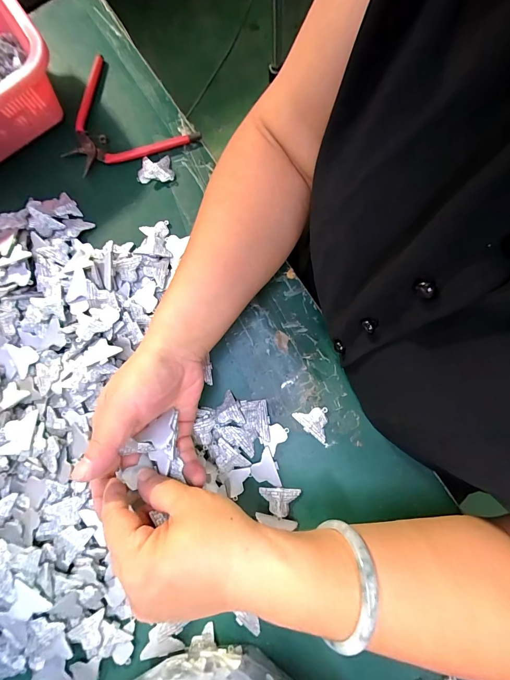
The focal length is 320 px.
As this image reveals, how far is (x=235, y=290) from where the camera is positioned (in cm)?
26.3

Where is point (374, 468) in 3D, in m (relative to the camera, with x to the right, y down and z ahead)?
(0.106, 0.113, 0.279)

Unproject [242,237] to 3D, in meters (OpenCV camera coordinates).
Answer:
(-0.010, -0.083, 0.253)

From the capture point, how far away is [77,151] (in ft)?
1.125

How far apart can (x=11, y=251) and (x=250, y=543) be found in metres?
0.337

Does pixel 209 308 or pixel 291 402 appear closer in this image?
pixel 209 308

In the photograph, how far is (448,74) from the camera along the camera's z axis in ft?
0.449

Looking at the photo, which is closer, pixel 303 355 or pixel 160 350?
pixel 160 350

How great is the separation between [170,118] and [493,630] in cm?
50.1

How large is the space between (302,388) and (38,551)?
0.866ft

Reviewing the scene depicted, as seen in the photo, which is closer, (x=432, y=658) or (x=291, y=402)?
(x=432, y=658)

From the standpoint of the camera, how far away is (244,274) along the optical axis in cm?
26.2

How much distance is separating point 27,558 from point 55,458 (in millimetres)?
78

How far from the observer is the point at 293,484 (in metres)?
0.283

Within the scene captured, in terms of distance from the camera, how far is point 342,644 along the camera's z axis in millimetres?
184

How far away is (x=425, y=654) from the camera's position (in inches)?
7.21

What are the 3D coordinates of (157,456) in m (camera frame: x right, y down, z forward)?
(-0.076, 0.091, 0.245)

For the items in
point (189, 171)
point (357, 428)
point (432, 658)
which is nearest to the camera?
point (432, 658)

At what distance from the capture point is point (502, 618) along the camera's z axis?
180 millimetres

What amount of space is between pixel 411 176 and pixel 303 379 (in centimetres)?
18.4

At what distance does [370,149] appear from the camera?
17.6cm

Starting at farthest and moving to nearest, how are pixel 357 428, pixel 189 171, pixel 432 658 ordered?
pixel 189 171, pixel 357 428, pixel 432 658

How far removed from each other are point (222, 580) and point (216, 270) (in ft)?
0.675
